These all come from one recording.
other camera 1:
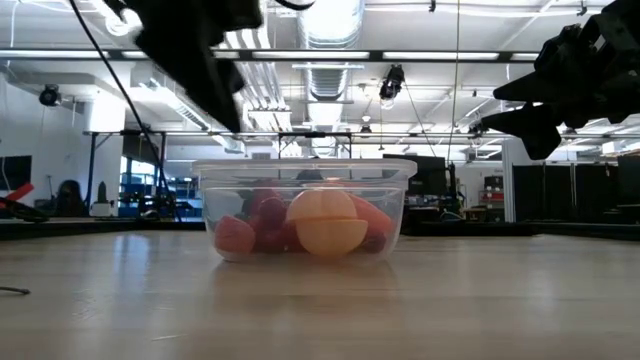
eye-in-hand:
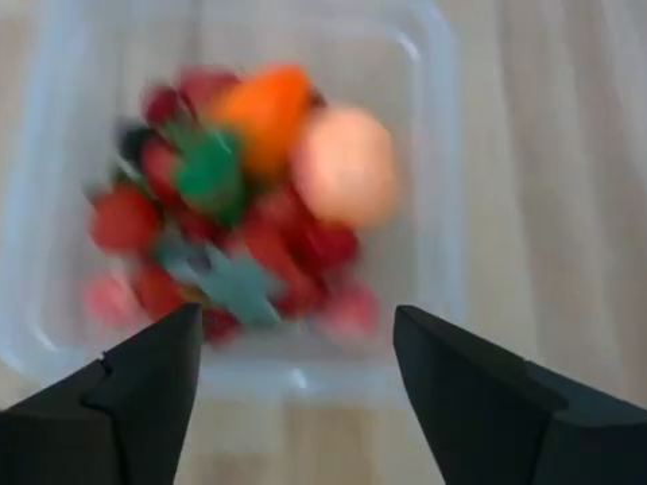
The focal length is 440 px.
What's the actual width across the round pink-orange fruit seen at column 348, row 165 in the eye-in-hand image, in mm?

About 45 millimeters across.

